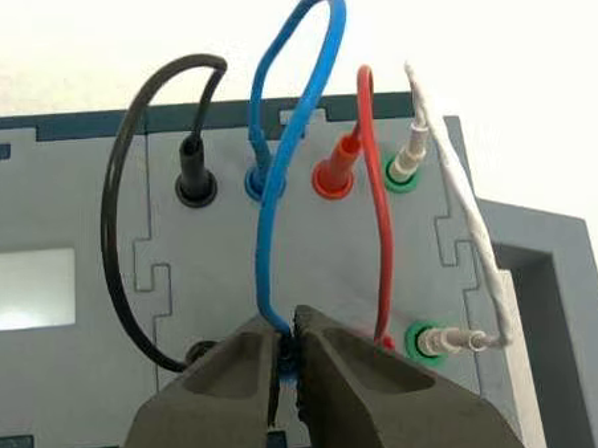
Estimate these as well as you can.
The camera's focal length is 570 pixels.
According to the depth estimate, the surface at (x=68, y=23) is 0.293 m from the camera.
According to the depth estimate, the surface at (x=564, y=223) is 0.199 m from the camera.
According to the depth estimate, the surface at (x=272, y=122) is 0.196 m from the camera.
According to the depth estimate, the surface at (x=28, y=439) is 0.160 m from the camera.
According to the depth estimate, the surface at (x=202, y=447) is 0.072 m from the camera.
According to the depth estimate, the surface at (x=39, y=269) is 0.174 m from the camera.
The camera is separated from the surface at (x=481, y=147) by 0.302 m.
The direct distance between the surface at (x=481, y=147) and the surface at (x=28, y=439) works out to 0.248 m.
